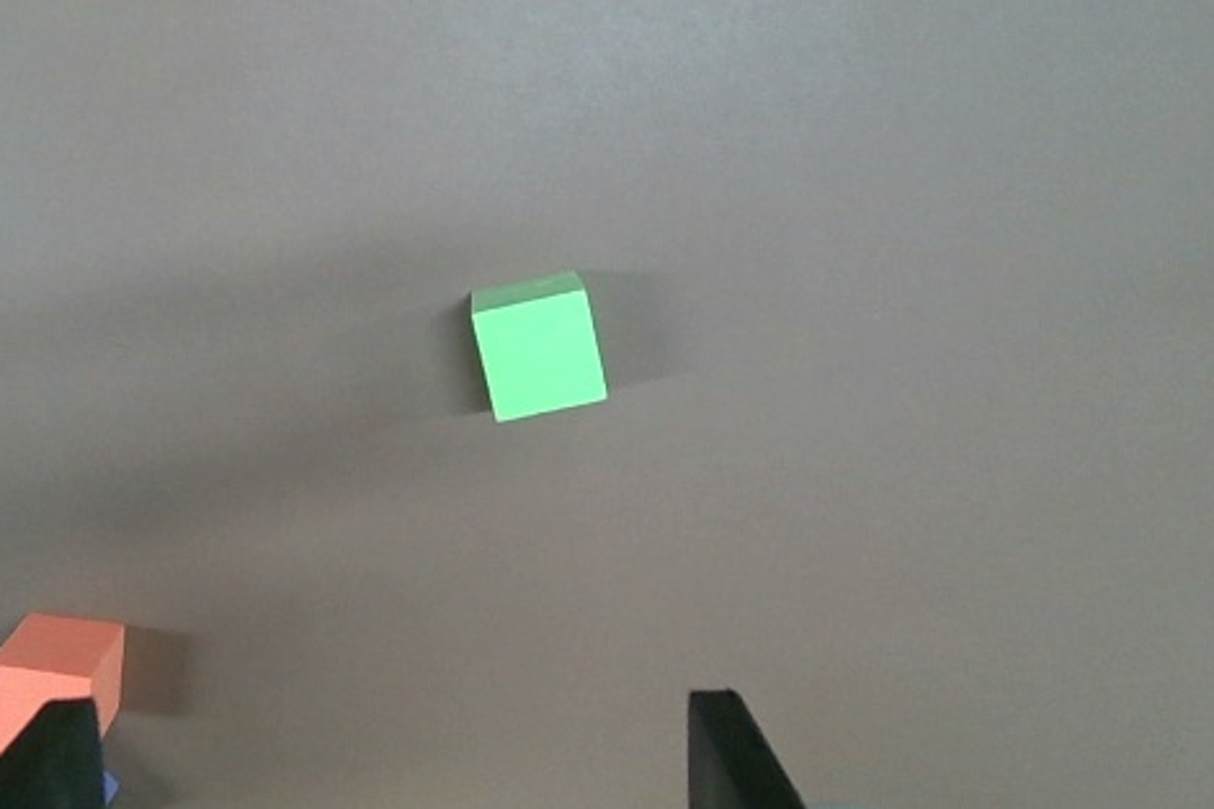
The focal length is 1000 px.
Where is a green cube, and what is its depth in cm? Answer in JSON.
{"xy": [539, 349], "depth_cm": 52.1}
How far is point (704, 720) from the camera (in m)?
0.14
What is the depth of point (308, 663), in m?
0.62
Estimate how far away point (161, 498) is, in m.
0.60
